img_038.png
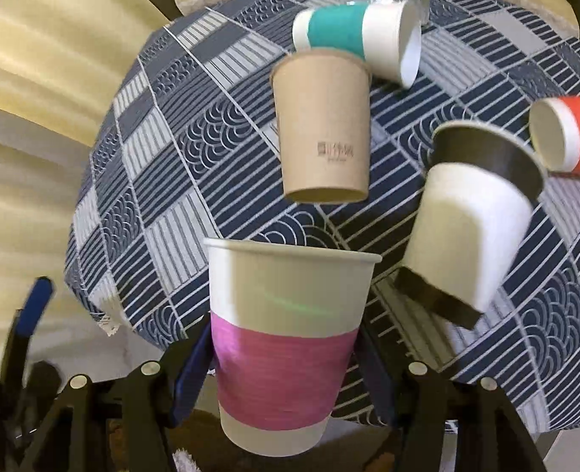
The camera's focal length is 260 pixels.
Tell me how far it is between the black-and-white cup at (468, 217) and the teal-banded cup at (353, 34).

about 0.141m

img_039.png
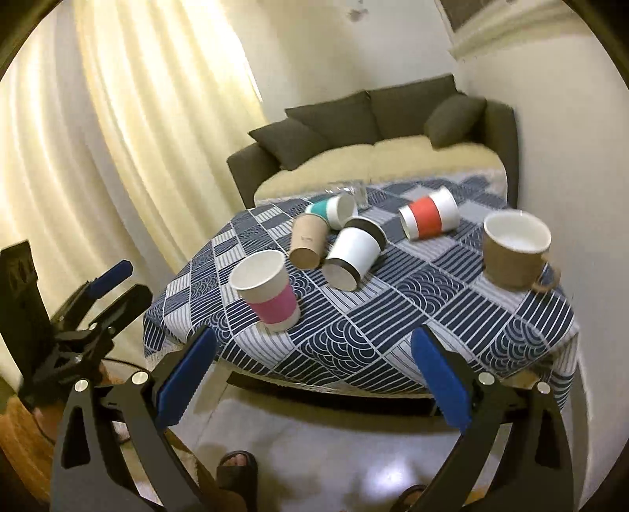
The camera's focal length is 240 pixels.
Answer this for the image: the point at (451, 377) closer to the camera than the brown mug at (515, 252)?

yes

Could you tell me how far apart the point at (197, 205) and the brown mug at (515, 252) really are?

about 1.289m

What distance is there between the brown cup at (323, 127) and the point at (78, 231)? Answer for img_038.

about 0.372m

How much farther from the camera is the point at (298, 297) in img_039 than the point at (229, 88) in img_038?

0.125m

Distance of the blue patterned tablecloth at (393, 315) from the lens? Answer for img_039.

about 0.270m

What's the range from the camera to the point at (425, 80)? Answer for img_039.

about 0.946m

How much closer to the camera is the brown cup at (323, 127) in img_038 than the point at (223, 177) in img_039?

1.170m

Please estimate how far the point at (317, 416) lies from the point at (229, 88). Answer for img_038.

about 0.277m

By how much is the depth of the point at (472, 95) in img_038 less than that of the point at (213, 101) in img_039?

1.015m

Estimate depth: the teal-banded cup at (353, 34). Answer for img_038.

about 0.137m

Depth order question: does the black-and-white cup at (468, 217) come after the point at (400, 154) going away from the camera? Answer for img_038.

no

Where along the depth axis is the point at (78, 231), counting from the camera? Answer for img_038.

about 0.294m

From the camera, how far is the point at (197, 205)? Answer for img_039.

about 1.148m

